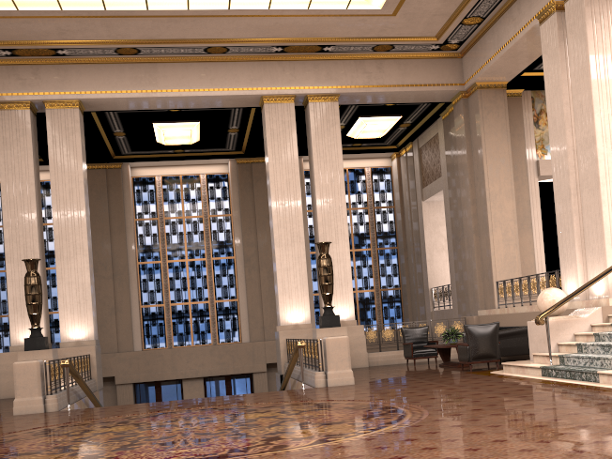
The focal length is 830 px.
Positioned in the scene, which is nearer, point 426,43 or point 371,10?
point 371,10

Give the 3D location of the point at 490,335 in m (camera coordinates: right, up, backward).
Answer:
(3.23, -1.85, -14.22)

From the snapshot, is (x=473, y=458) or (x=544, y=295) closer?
(x=473, y=458)

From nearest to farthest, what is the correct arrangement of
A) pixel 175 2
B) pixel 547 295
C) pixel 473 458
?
pixel 473 458 → pixel 547 295 → pixel 175 2

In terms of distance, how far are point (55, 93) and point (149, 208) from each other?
7.81 m

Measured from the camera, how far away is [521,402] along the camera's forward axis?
345 inches

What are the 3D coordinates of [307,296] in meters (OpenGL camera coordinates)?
(0.03, -1.53, -18.88)

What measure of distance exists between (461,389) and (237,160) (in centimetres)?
1606

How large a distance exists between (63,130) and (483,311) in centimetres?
1022

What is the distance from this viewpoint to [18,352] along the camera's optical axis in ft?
53.8

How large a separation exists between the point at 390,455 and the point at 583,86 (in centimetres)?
960

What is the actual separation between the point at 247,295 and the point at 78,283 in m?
7.85

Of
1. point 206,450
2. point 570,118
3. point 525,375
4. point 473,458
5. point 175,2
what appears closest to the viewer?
point 473,458

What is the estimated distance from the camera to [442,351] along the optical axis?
16861mm

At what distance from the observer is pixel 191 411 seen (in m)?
11.0

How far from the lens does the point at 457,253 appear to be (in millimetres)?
21272

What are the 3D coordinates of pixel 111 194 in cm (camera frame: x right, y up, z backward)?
(-580, 101, -2529)

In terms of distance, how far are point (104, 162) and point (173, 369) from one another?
6.47 meters

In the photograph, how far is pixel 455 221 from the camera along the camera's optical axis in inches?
839

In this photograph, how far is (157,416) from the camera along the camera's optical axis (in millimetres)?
10723

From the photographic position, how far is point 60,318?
714 inches

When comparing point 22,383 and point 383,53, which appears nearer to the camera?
point 22,383

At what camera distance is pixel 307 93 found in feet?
63.4
